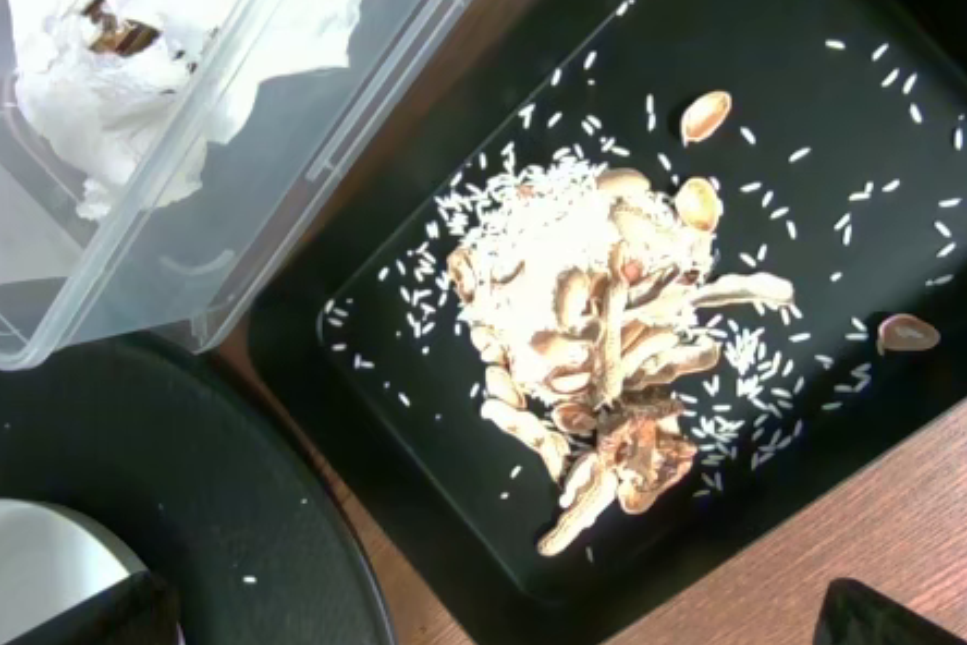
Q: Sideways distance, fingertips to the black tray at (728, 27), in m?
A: 0.08 meters right
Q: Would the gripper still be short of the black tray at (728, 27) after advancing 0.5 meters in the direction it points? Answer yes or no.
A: no
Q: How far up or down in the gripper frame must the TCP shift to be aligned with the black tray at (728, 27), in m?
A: 0.07 meters up
